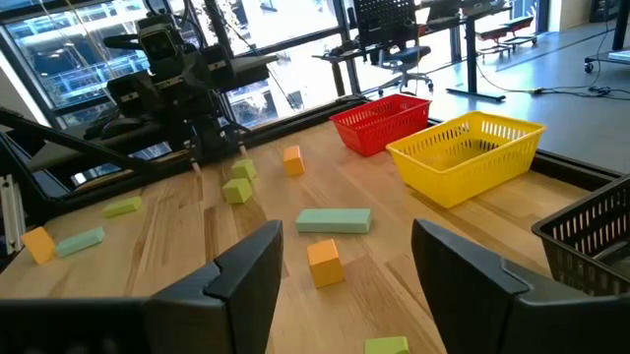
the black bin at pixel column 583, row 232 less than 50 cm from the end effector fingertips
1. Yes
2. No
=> 1.
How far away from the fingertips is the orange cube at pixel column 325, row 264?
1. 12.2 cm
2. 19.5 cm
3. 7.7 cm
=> 2.
